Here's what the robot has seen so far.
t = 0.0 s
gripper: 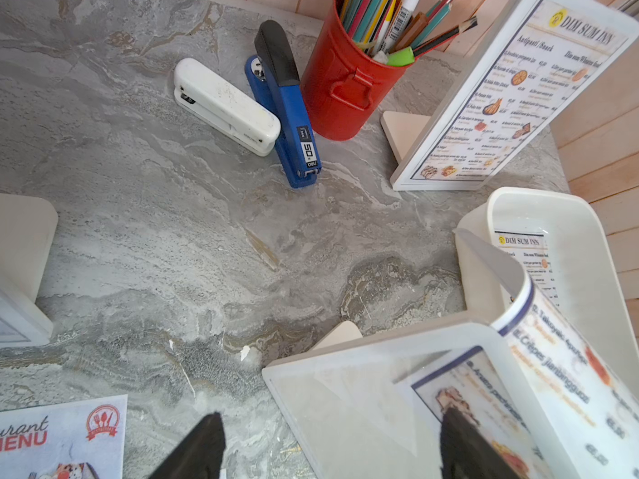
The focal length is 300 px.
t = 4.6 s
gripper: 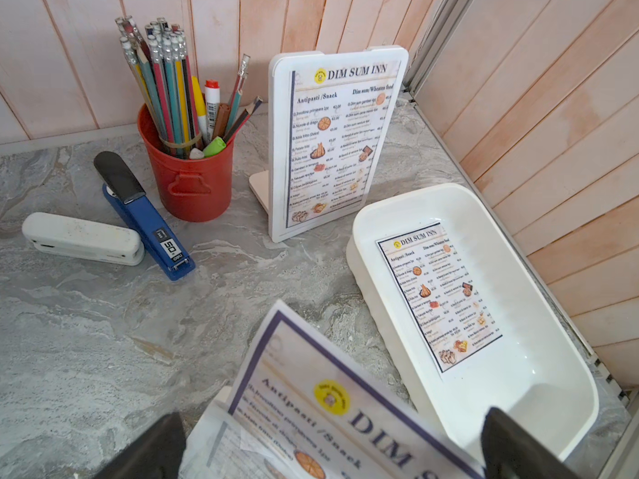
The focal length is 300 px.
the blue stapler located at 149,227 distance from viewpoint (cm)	34.1
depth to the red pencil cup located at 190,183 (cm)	33.6
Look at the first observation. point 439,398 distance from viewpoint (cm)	14.2
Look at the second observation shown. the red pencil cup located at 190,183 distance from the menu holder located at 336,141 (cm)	16.6
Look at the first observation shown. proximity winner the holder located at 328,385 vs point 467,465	point 467,465
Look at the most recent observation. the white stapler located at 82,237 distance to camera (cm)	32.3
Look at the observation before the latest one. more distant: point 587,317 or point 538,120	point 587,317
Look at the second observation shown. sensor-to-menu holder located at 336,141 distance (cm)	35.6
